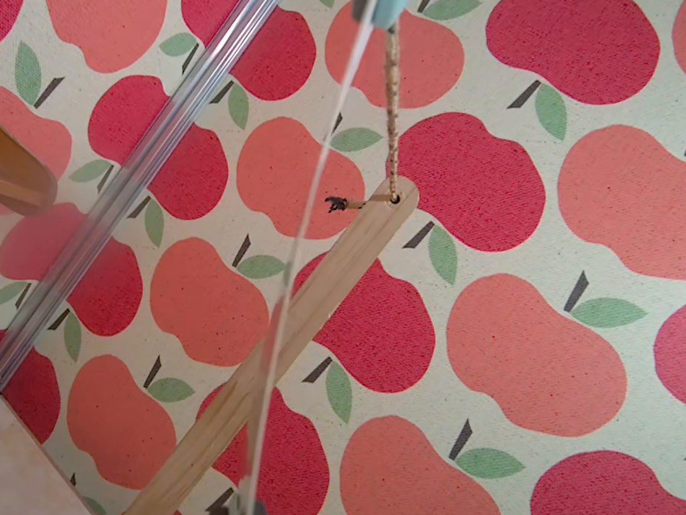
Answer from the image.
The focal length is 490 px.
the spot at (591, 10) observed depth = 67.2 centimetres
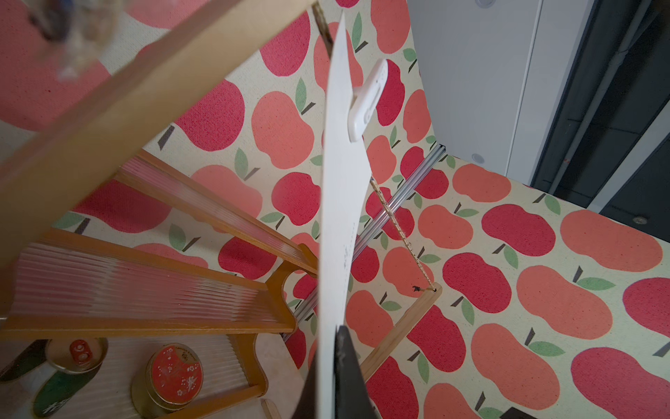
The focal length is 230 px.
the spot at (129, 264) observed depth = 33.9 centimetres
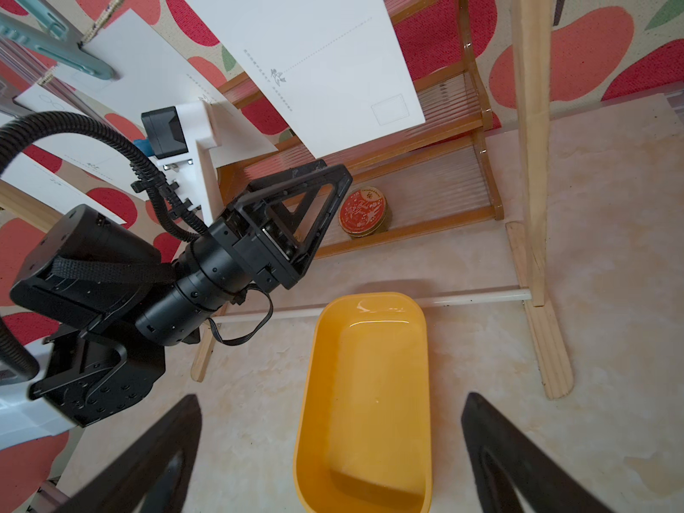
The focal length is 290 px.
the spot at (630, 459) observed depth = 29.2 centimetres
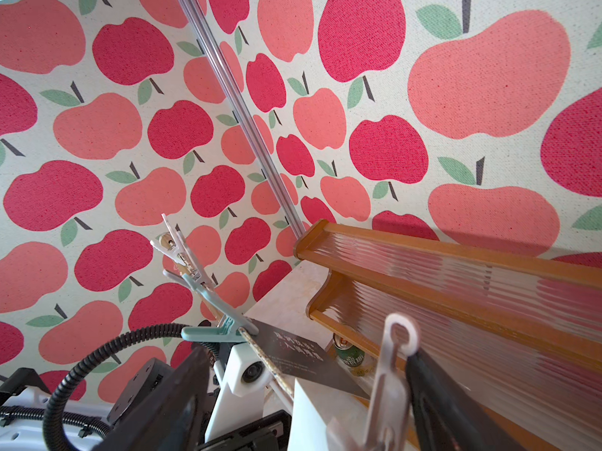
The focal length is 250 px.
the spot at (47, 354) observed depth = 70.1 centimetres
